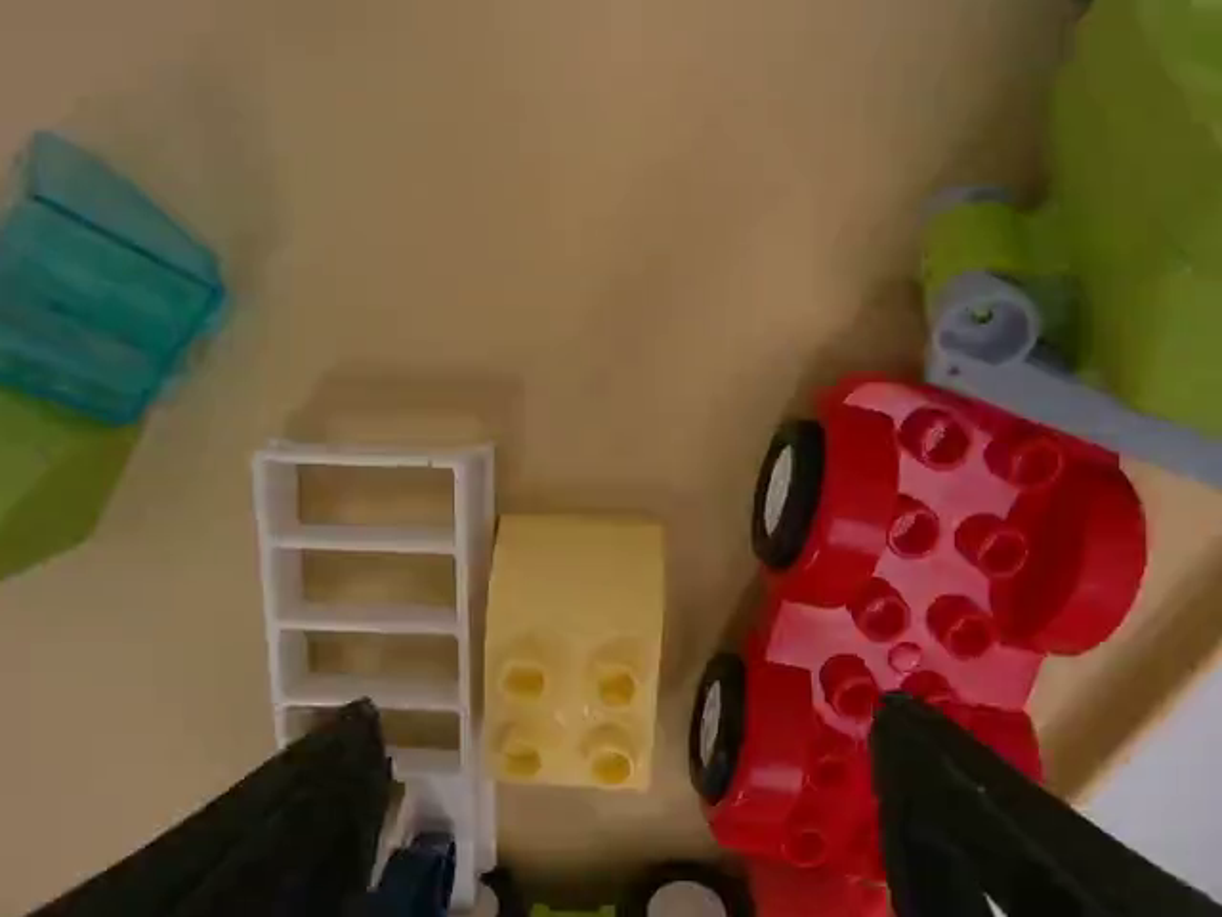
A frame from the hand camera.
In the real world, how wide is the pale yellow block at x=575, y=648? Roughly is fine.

~3 centimetres.

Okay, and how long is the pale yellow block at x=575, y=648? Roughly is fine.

~5 centimetres.

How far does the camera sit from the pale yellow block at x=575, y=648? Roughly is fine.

~14 centimetres.

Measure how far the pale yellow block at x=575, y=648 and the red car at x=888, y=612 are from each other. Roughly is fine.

~6 centimetres.

